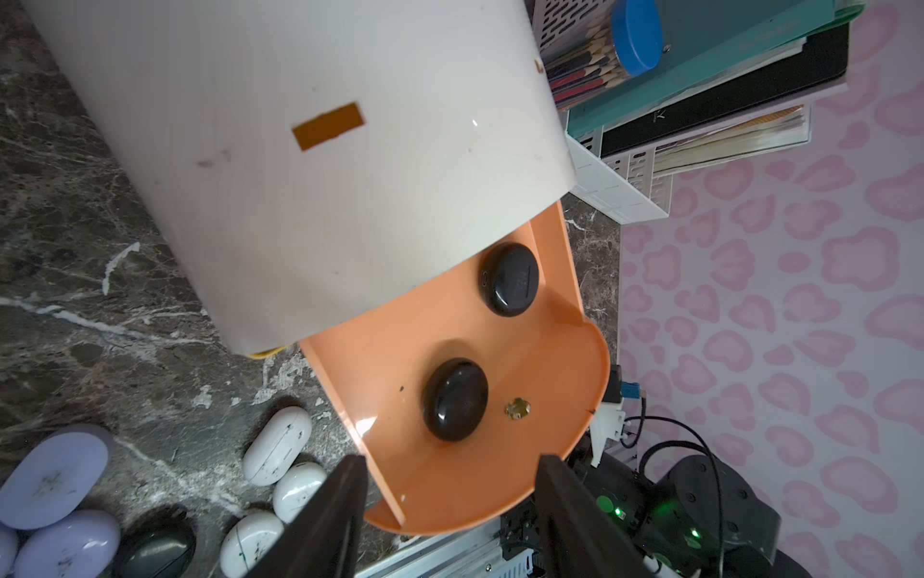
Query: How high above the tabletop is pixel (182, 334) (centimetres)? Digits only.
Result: 0.0
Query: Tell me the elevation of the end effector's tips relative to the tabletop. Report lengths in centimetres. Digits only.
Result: 27.2
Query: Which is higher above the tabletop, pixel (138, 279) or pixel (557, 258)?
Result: pixel (557, 258)
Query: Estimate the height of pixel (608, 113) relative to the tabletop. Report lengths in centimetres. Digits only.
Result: 13.9
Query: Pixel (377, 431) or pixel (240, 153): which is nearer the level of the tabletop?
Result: pixel (377, 431)
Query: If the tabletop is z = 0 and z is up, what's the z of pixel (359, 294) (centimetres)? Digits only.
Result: 23.7
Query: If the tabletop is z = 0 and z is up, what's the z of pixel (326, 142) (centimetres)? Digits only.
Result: 23.9
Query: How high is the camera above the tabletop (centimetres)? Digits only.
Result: 34.9
